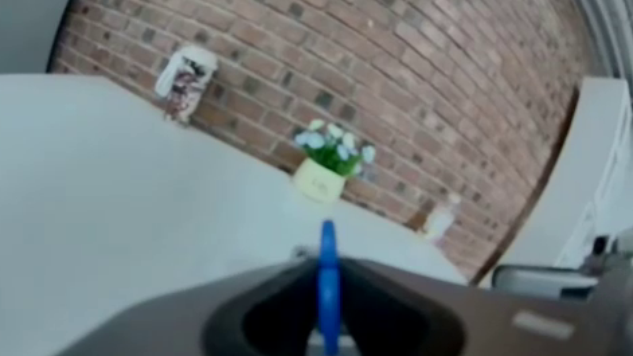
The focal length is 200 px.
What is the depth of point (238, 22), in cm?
44.3
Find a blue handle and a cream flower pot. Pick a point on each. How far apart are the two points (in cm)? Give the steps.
Blue handle: at (328, 259), depth ~ 10.3 cm
Cream flower pot: at (316, 180), depth ~ 46.6 cm
Difference across the image ~ 2.3 cm
Depth difference = 46.6 - 10.3 = 36.3 cm
Distance = sqrt(difference across the image**2 + depth difference**2) = sqrt(2.3**2 + 36.3**2) = 36.4 cm
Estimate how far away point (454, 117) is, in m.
0.59
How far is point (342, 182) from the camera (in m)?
0.49
